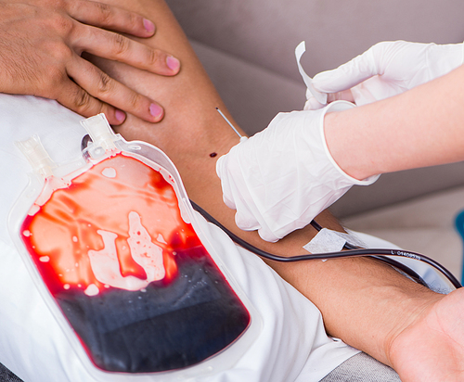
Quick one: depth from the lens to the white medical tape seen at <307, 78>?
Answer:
43.3 centimeters
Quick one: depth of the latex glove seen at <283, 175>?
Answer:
37.2 centimeters
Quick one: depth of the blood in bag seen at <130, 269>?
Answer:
32.9 centimeters
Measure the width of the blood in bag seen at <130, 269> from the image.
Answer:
10.4 centimeters
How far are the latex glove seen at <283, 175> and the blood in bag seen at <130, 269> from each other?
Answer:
13.3 centimeters
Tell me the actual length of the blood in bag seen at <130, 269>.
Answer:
16.0 centimeters
